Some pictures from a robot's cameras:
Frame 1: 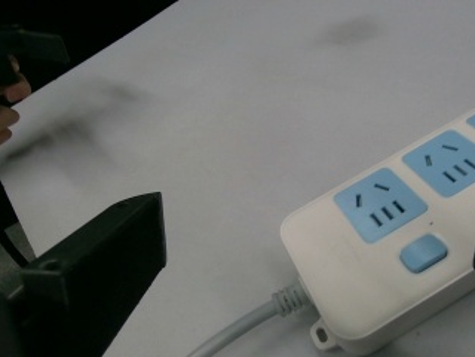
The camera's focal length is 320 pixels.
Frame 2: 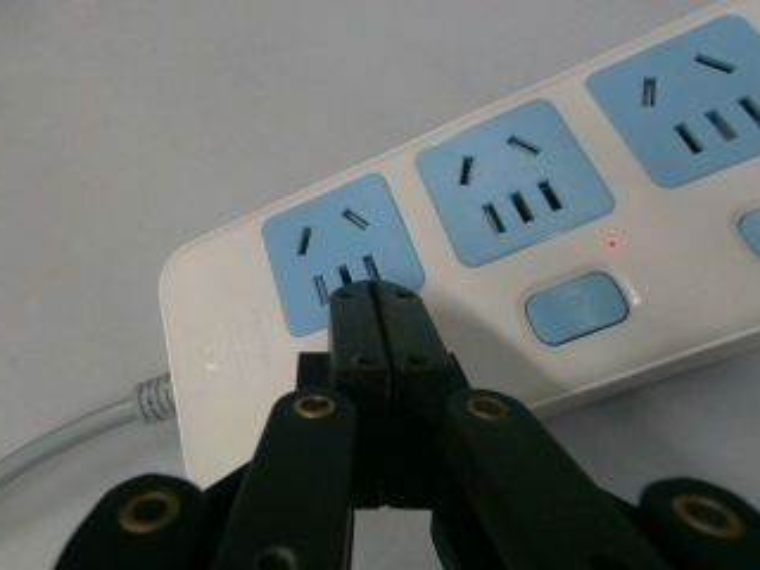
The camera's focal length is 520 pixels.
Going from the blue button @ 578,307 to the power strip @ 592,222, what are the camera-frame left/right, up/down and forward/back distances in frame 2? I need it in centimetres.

0.5 right, then 1.7 up, then 0.5 forward

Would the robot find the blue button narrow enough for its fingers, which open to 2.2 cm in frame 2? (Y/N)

Y.

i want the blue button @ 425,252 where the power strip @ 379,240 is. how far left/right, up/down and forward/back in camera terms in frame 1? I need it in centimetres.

1.6 left, then 0.3 up, then 1.1 forward

